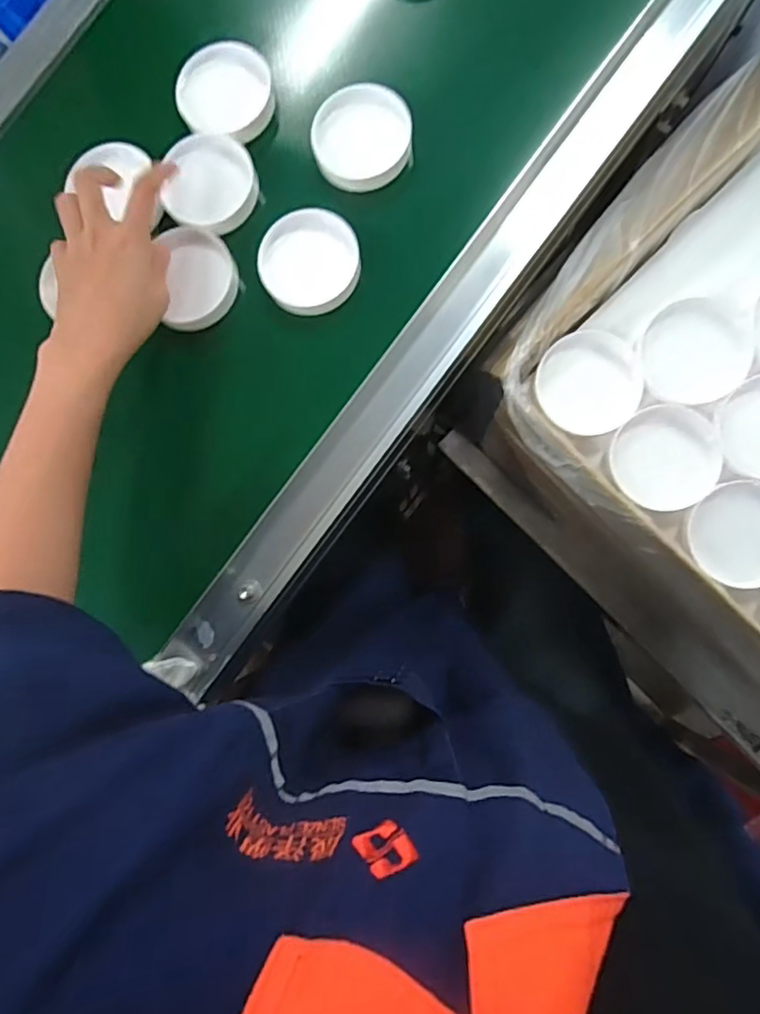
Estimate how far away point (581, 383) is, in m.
0.449
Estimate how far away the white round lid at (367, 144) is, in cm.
47.5
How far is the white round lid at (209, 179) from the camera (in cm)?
48.6
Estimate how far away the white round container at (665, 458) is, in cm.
44.9
